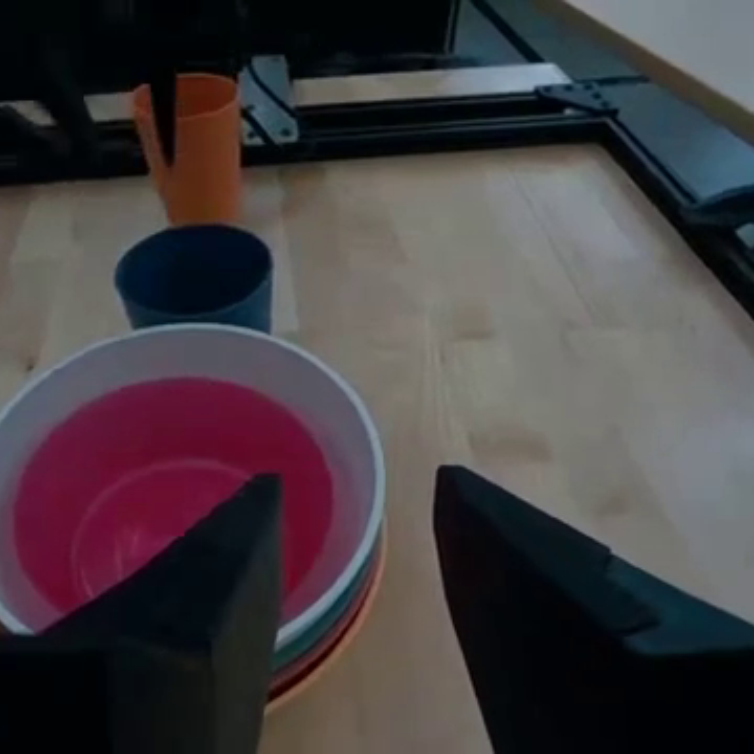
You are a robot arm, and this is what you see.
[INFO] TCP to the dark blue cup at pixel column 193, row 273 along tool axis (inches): 10.7
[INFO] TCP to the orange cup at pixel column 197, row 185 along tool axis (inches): 16.9
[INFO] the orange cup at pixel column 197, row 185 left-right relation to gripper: left
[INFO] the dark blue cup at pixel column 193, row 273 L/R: left
